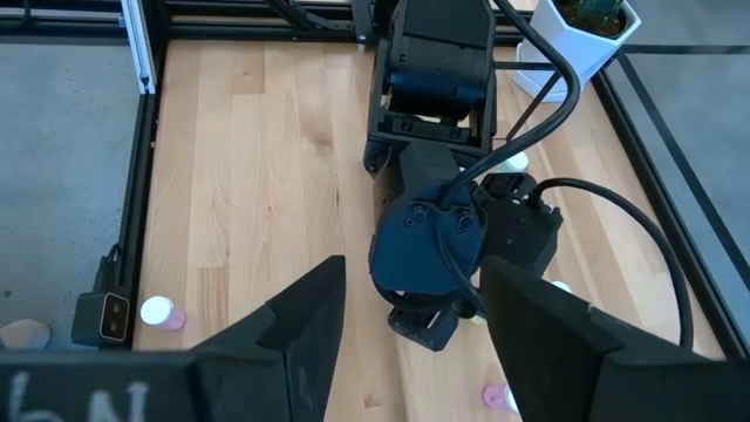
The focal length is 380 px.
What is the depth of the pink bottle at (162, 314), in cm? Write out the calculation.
Physical span ≈ 2.8 cm
Endpoints: (159, 327), (167, 298)
Span in pixels = √((167 - 159)² + (327 - 298)²) = 30 px
Depth = focal length × physical span / span in pixels = 380 × 2.8 / 30 = 35.5 cm
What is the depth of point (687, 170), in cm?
179.0
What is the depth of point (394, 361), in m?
0.43
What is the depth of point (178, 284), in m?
0.43
